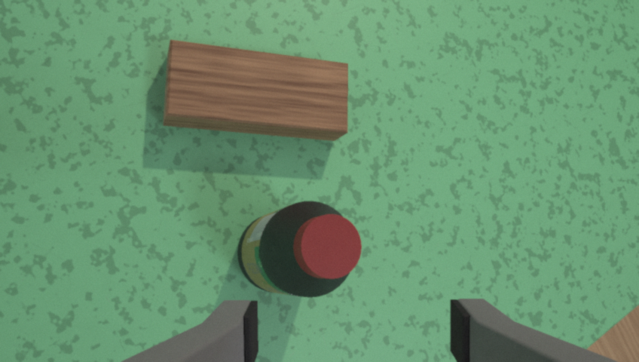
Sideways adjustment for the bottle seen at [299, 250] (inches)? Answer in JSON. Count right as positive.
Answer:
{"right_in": -0.8}
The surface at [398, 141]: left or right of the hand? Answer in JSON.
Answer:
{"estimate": "right"}
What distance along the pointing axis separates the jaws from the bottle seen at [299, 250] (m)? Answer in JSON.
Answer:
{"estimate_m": 0.100}
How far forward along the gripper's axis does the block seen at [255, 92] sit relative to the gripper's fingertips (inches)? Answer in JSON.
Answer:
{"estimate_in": 7.4}
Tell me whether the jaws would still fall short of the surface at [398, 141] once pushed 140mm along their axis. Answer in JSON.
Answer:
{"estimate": true}
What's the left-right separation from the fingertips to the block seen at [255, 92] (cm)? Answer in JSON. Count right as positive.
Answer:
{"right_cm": -5.2}
